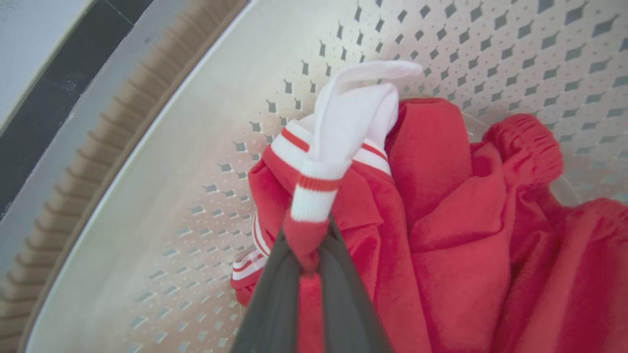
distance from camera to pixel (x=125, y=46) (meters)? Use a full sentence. Seen from the camera, pixel (x=125, y=46) lies at a depth of 0.281 meters.
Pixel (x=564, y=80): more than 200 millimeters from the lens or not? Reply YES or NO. NO
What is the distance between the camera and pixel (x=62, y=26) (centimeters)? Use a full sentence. Pixel (x=62, y=26) lies at roughly 23.3 centimeters from the camera.
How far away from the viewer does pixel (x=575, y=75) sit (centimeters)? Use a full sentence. Relative to the camera, pixel (x=575, y=75) sits at a depth of 9.4 centimeters.
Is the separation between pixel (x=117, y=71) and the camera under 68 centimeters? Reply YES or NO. YES
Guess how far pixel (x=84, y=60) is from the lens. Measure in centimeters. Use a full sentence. The camera sees pixel (x=84, y=60) at a depth of 26.4 centimeters.
